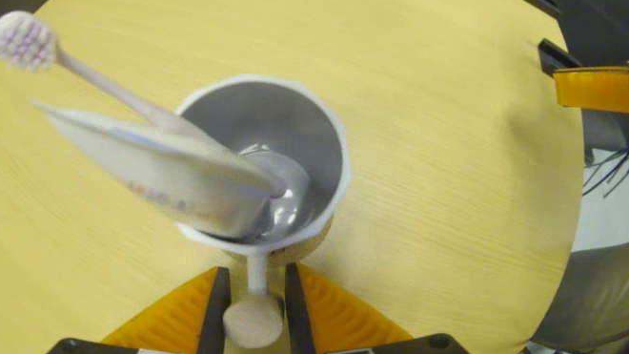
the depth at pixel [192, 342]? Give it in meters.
Roughly 0.077 meters.
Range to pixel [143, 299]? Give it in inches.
8.0 inches or so.
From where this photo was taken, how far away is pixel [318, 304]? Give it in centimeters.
Approximately 11.0 centimeters.
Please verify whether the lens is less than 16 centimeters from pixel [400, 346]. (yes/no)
Yes.
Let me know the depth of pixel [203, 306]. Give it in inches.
Estimated at 4.0 inches.
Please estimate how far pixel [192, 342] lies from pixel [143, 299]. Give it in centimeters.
Best guess: 17.2 centimeters.
